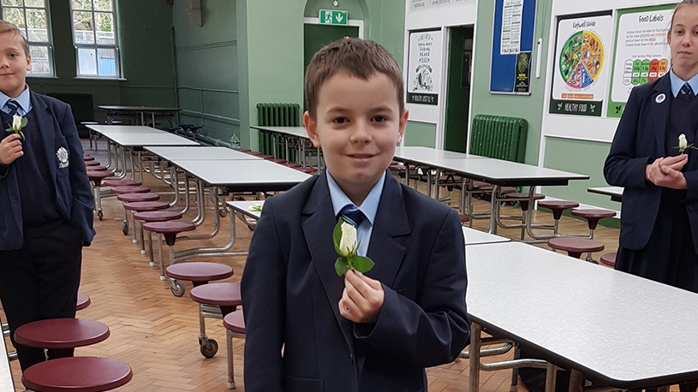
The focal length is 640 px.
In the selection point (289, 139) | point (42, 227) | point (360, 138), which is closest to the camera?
point (360, 138)

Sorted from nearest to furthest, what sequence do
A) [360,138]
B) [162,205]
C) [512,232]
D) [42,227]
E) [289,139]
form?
[360,138] < [42,227] < [162,205] < [512,232] < [289,139]

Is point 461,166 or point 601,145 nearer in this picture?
point 461,166

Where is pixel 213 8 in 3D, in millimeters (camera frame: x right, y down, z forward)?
(-2718, -3774, 12955)

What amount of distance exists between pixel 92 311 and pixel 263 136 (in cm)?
700

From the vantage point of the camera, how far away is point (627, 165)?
2336 millimetres

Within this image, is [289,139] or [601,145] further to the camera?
[289,139]

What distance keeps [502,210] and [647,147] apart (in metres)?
5.77

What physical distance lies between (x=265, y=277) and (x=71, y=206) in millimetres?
1586

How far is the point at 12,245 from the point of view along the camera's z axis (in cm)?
223

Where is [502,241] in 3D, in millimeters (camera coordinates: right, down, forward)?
(619, 185, 2586)

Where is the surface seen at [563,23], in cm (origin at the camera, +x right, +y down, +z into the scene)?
(244, -196, 730)

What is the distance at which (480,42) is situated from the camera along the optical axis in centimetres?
861

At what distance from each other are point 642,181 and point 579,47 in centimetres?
531

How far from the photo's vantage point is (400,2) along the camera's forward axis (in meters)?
10.5

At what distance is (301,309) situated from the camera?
1.10 m

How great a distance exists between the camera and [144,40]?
616 inches

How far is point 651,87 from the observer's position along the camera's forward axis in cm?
235

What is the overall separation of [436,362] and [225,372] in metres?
2.32

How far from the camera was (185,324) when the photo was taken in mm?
3865

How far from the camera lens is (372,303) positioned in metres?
0.98

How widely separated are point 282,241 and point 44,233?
1.59m

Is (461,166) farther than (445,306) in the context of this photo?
Yes
